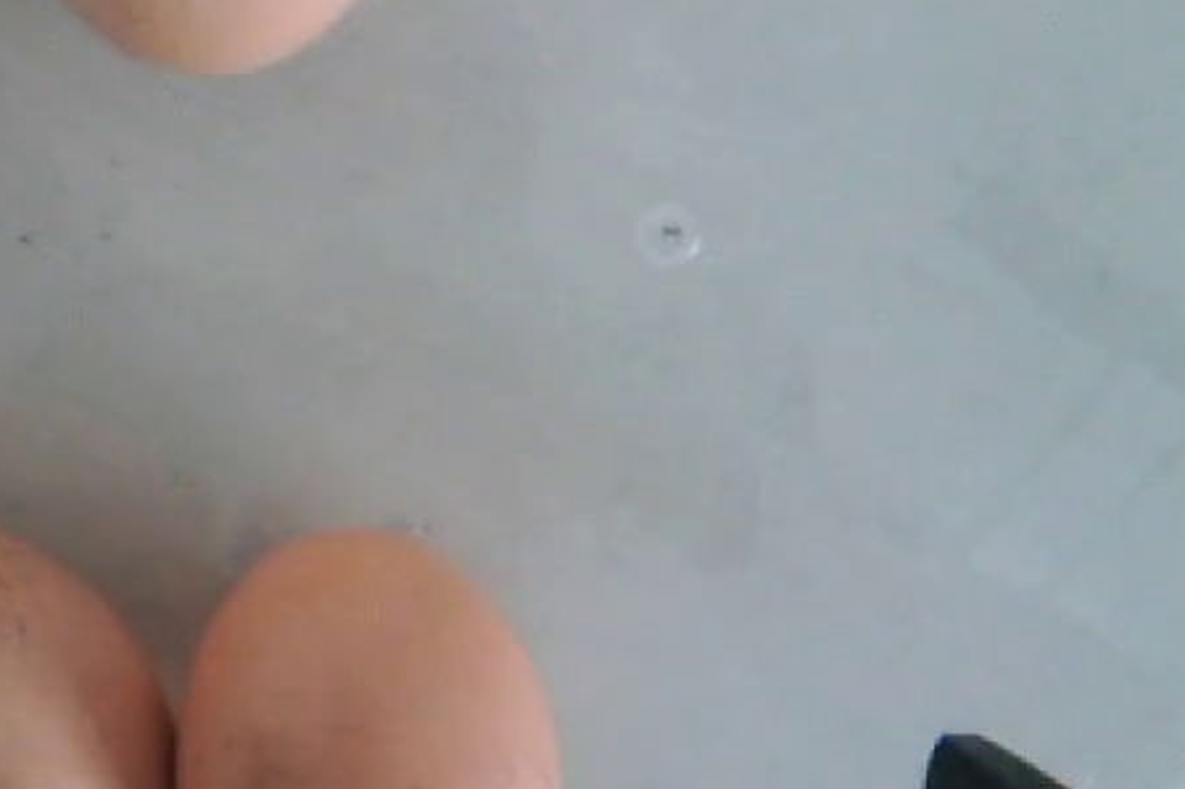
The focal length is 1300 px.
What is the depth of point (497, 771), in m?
0.13
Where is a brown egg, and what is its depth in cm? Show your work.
Position in the image: (370, 756)
Edges: (180, 786), (560, 786)
Size in pixels = 560 - 180 = 380 px
Actual size ~ 3.9 cm
Depth = focal length * actual size / size in pixels = 1300 * 3.9 / 380 = 13.3 cm
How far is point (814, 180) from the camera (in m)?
0.15
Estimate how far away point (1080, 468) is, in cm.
16.5
